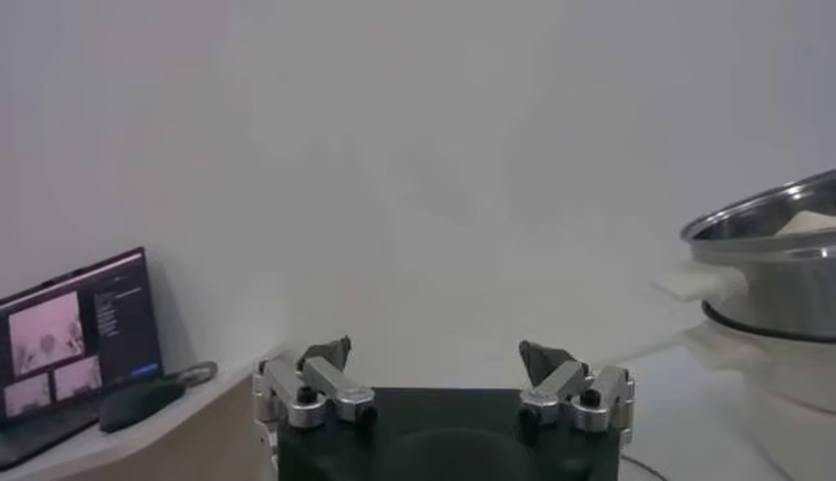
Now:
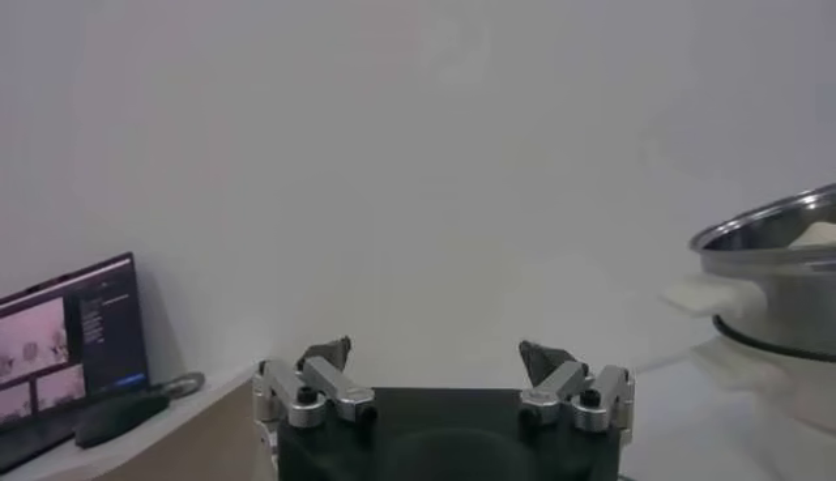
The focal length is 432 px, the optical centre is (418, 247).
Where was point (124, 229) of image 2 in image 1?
[135, 224]
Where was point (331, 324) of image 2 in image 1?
[335, 320]
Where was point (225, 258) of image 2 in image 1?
[233, 251]
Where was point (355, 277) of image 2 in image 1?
[361, 269]
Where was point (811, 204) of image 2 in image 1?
[796, 194]
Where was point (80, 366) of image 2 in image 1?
[96, 357]
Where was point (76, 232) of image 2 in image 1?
[88, 227]
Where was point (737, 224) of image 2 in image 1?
[725, 214]
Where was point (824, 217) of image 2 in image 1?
[808, 207]
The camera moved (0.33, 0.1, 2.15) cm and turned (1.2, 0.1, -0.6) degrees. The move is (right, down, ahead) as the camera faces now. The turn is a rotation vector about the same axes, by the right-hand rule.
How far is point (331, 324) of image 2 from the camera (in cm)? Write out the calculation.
Match in image 1: (335, 320)
Lens distortion: small
Corrected for the turn = (335, 320) rotated by (-1.2, -0.1, 0.6) degrees = (333, 328)
Shift in y = 328 - 324 = 4 px, too small to triangulate
Estimated depth: about 73.1 cm
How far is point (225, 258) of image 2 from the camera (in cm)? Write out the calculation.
Match in image 1: (233, 251)
Lens distortion: small
Corrected for the turn = (233, 251) rotated by (-1.2, -0.1, 0.6) degrees = (232, 258)
Shift in x = 232 - 225 = 7 px, too small to triangulate
Estimated depth: about 76.0 cm
